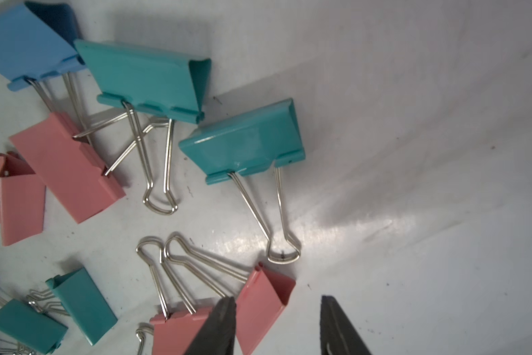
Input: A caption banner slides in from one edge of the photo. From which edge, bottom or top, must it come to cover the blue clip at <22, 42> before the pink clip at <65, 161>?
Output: top
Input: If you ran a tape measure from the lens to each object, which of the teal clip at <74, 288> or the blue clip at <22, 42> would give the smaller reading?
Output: the blue clip
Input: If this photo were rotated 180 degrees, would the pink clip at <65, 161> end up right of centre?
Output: yes
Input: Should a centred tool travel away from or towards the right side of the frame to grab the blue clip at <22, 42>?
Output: away from
